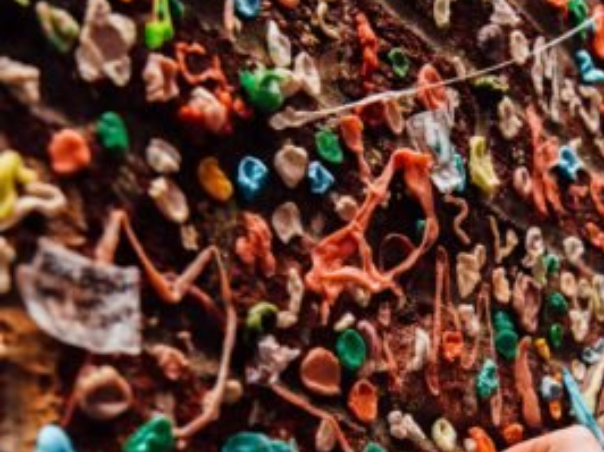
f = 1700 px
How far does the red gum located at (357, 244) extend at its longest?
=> Approximately 12.6 cm.
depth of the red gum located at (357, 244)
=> Approximately 115.2 cm.
